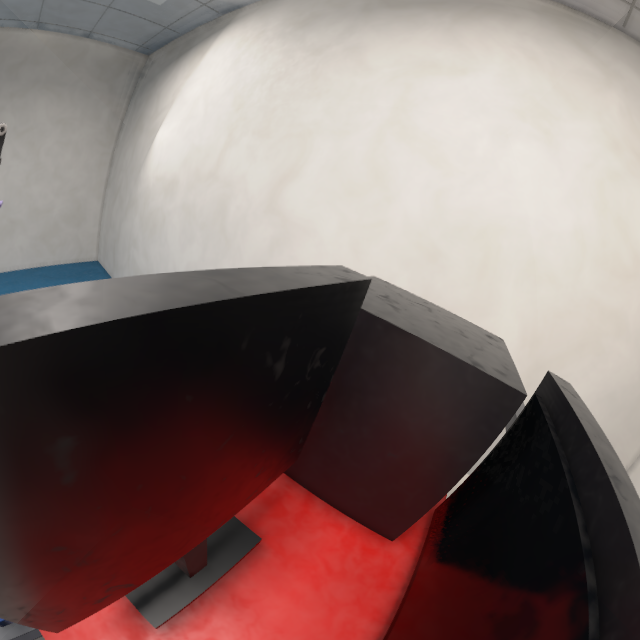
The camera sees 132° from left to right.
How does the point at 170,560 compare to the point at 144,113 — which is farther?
the point at 144,113

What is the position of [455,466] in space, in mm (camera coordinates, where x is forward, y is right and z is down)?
(360, 214, 232)

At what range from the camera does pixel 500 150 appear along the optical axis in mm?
843

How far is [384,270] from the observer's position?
122.0cm

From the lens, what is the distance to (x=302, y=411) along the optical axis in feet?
1.01

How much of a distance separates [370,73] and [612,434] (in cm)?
220.0

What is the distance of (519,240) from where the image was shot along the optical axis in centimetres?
89.5

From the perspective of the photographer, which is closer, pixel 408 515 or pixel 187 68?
pixel 408 515

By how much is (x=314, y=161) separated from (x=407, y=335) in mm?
1256

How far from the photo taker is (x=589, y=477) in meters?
0.15

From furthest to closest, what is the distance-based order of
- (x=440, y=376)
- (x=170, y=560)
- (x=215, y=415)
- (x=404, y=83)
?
(x=404, y=83) > (x=440, y=376) > (x=170, y=560) > (x=215, y=415)

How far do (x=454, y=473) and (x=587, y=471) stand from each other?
0.760 feet

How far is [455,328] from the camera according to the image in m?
0.48

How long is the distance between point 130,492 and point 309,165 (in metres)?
1.50

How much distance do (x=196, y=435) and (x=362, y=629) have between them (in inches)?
19.15

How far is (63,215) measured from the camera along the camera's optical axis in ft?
8.07

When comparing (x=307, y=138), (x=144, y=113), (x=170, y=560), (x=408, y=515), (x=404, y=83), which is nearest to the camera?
(x=170, y=560)

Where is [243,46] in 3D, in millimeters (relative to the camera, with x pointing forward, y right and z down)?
(1348, -598, -2137)

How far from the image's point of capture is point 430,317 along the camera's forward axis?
1.621 ft

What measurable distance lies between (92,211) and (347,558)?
4618mm

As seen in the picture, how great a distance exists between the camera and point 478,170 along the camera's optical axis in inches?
36.10

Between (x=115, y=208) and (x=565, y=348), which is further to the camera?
(x=115, y=208)

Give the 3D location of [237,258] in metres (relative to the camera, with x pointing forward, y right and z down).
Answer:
(1.662, -0.519, -0.387)
